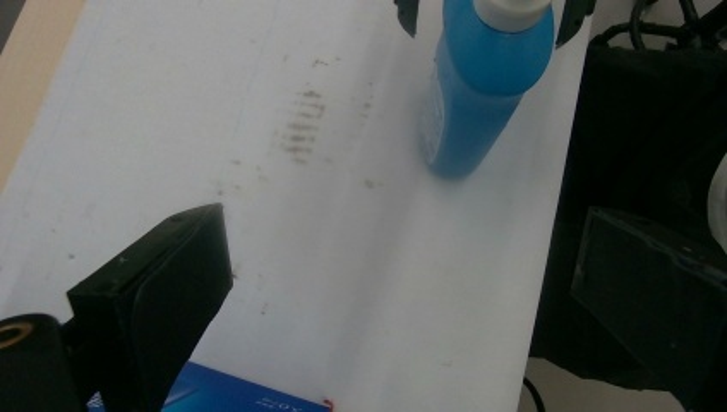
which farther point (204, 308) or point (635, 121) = point (635, 121)
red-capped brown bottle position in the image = No red-capped brown bottle in this image.
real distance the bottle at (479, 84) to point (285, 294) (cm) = 23
